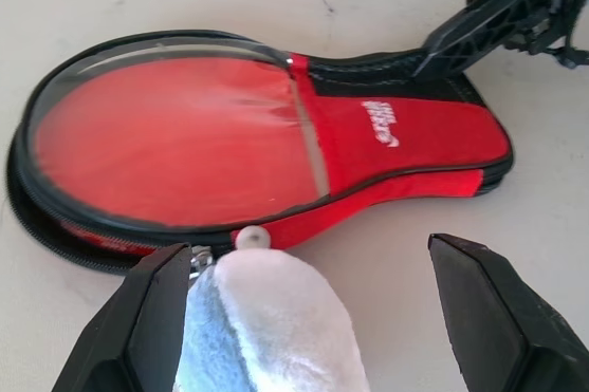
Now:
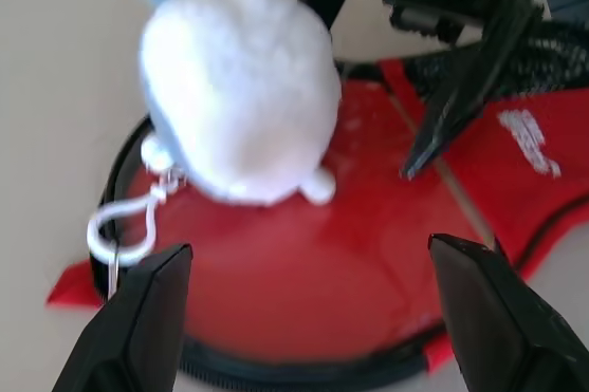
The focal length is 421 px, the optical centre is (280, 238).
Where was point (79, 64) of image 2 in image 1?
[231, 8]
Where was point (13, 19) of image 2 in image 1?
out of view
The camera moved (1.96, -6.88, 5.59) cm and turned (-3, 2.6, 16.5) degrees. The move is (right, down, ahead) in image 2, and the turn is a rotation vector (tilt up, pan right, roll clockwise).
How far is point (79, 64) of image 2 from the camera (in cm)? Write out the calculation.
In image 1: (231, 8)
Lens distortion: small
With the camera's turn undone = (231, 8) rotated by (3, -2.6, -16.5) degrees = (141, 4)
Parallax in x = 141 − 79 = 62 px
Pixels from centre = 141 − 280 = -139 px
Depth = (focal length × move right − pixels from centre × move ahead) ÷ parallax = (421 × 1.96 − (-139) × 5.59) ÷ 62 = (825.16 − (-777.01)) ÷ 62 = 1602.17 ÷ 62 = 25.8 cm
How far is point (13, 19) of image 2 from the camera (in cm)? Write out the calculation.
In image 1: out of view, so can't triangulate
Depth ≈ 28.0 cm
